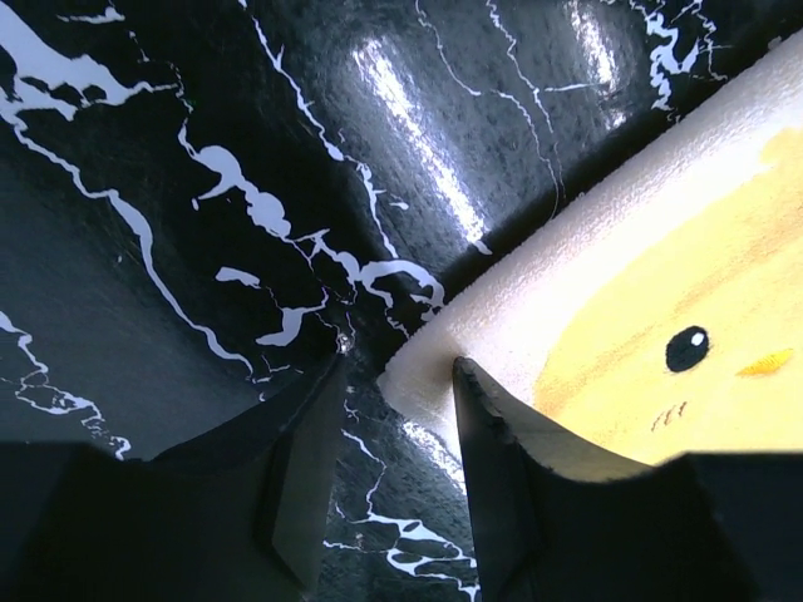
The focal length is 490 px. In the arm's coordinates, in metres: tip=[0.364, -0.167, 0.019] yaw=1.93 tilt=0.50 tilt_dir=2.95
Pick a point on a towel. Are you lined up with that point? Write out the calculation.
Towel: at (508, 320)
Where the gripper would land: (393, 361)
Error right in the picture ≈ 0.036 m
Error up in the picture ≈ 0.012 m
Picture right, in the arm's axes = (cos(yaw), sin(yaw)) = (cos(1.93), sin(1.93)) = (-0.352, 0.936)
Picture up, in the arm's axes = (-sin(yaw), cos(yaw)) = (-0.936, -0.352)
Move = error right × picture right + error up × picture up = 0.036 × (-0.352, 0.936) + 0.012 × (-0.936, -0.352) = (-0.024, 0.029) m
New position = tip + move = (0.364, -0.167) + (-0.024, 0.029) = (0.340, -0.138) m
Length of the move = √((-0.024)² + 0.029²) = 0.038 m
Lined up (within 0.02 m)? 0.038 ≥ 0.02, so no
